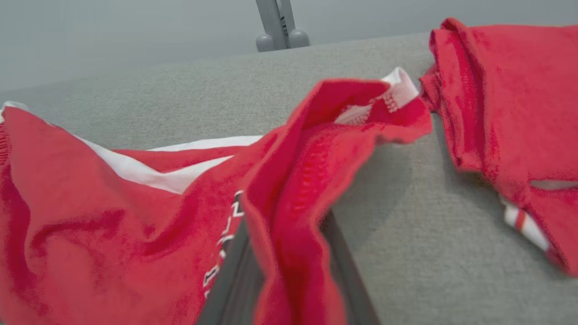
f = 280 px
| spatial distance the red cloth at (98, 218) to the point at (397, 289) | 143 mm |
| 3D dist the point at (503, 68) to the point at (405, 226) | 113 mm |
| distance camera to the red cloth at (98, 218) | 134 mm |
| the point at (18, 253) depth | 139 mm |
